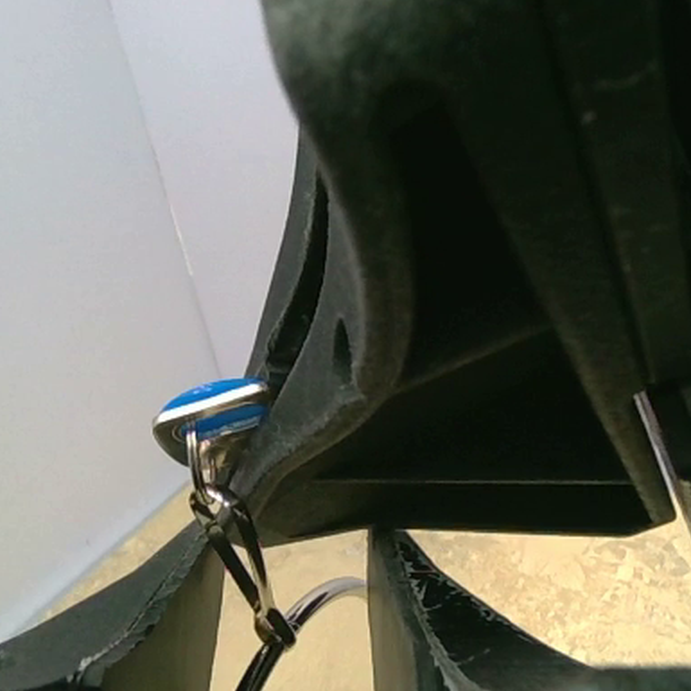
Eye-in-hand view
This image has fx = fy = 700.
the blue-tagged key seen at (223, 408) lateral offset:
left by 1 cm
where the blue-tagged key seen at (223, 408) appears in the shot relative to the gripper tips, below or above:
above
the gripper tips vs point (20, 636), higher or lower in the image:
higher
